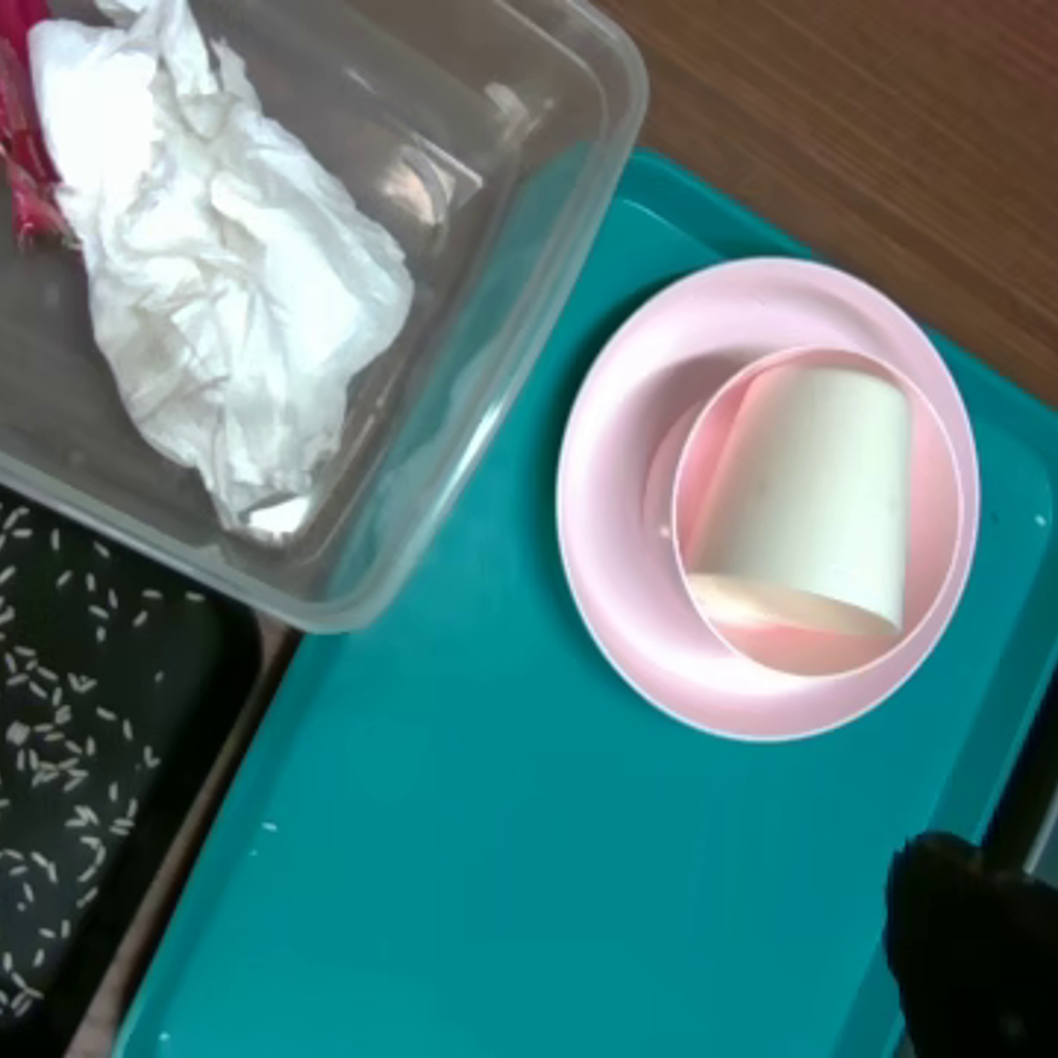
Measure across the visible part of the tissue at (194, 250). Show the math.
True span ≈ 14.3 cm
Endpoints: (29, 54), (342, 424)
Apparent span = √((342 − 29)² + (424 − 54)²) = 485 px
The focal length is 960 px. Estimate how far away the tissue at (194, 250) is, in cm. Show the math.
Depth = focal length × true span ÷ apparent span = 960 × 14.3 ÷ 485 = 28.3 cm
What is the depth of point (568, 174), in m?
0.280
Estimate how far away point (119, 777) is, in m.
0.333
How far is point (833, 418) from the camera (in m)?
0.324
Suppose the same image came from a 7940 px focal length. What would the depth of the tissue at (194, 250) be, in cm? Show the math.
Depth = focal length × true span ÷ apparent span = 7940 × 14.3 ÷ 485 = 234.1 cm
